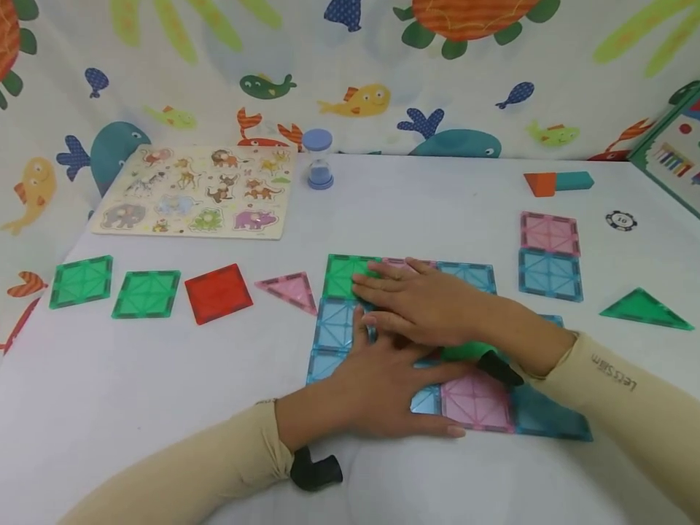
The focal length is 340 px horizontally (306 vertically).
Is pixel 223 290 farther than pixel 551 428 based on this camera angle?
Yes

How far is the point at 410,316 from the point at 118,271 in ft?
1.349

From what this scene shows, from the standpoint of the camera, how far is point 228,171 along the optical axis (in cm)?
57.4

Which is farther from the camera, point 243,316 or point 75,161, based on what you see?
point 75,161

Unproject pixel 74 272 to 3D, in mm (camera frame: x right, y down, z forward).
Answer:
(-394, 16, 467)

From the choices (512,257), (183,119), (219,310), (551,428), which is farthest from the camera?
(183,119)

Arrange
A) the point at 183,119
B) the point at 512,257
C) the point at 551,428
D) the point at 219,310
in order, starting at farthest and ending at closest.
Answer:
1. the point at 183,119
2. the point at 512,257
3. the point at 219,310
4. the point at 551,428

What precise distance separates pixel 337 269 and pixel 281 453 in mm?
257

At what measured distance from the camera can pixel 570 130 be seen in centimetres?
54.5

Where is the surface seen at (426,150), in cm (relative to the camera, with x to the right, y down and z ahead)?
(13.0, -21.4, 59.5)

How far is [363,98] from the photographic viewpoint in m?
0.509

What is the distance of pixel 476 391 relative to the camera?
39.0cm

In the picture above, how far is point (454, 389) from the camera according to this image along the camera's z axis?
39.0 cm

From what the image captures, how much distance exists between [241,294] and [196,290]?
0.063 m

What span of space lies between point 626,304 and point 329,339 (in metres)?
0.374

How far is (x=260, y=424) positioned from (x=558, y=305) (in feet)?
1.274

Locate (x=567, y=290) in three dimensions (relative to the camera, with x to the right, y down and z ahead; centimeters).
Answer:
(28.3, 4.0, 46.0)

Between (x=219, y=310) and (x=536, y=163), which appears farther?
(x=536, y=163)

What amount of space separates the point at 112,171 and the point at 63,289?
0.244 meters

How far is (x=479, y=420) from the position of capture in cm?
37.3

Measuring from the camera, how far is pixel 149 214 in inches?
20.60

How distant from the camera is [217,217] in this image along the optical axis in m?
0.520

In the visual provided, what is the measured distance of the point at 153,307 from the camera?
1.440ft
